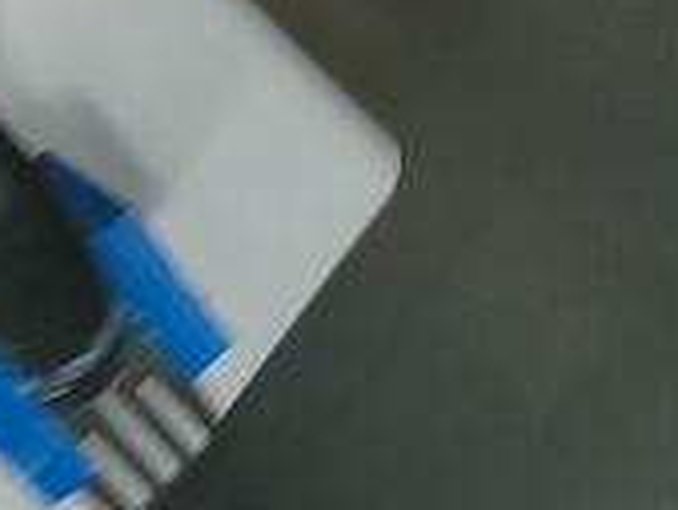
Q: hey which is further back, the surface at (50, 206) or the surface at (102, 363)
Reply in plain English.
A: The surface at (102, 363) sits farther back.
Q: What depth does the camera see the surface at (383, 106) at? Reply in plain English.
A: It's 557 mm away.
Q: please estimate depth for the surface at (643, 66)
Reply in plain English.
A: I'd estimate 507 mm.
